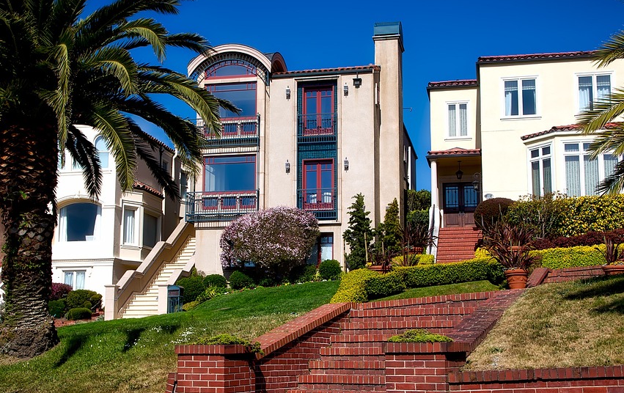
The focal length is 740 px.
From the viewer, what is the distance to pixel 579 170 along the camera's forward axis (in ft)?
88.5

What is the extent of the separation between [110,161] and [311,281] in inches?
534

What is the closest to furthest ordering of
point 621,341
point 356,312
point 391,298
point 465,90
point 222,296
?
point 621,341, point 356,312, point 391,298, point 222,296, point 465,90

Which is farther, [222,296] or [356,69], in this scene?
[356,69]

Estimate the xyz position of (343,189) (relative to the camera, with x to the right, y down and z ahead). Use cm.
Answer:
(138, -30, 3244)

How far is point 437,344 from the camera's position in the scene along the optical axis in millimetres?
7891

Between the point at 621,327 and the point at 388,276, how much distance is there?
7987 millimetres

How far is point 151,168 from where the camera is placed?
17204 millimetres

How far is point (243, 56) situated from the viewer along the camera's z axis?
34.5 m

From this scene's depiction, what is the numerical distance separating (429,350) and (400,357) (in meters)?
0.34

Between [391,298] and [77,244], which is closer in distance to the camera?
[391,298]

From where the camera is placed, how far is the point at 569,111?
29657mm

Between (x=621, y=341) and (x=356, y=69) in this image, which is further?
(x=356, y=69)

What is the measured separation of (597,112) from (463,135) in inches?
910

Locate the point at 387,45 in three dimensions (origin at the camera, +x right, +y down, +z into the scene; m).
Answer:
(3.55, -7.11, 34.79)

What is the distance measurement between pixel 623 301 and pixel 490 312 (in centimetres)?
197

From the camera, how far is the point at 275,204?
33058 mm

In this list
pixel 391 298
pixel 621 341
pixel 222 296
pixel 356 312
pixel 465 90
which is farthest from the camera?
pixel 465 90

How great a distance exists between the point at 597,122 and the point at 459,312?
4.03m

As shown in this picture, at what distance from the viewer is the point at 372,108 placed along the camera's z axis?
32978 mm

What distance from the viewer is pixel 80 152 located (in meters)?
17.6

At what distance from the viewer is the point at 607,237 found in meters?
19.8

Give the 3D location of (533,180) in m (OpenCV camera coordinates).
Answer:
(8.50, -0.60, 28.41)
